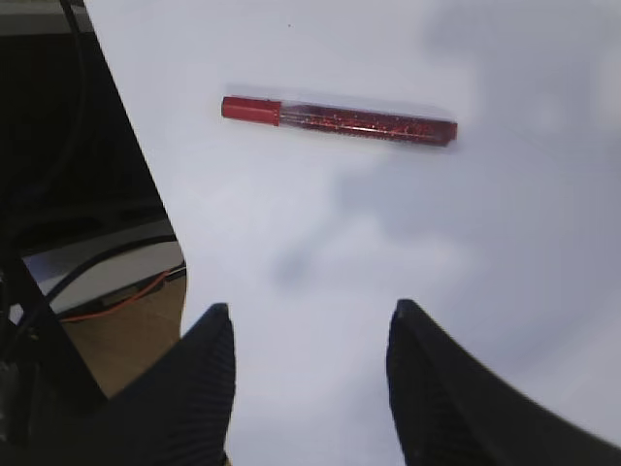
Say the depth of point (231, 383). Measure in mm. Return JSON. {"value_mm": 113}
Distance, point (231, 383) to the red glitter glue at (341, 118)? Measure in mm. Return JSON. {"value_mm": 178}
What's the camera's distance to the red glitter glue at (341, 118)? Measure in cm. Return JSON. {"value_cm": 26}
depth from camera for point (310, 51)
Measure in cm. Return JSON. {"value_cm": 27}
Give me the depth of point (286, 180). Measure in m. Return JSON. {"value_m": 0.28}
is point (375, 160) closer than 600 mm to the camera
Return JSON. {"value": true}
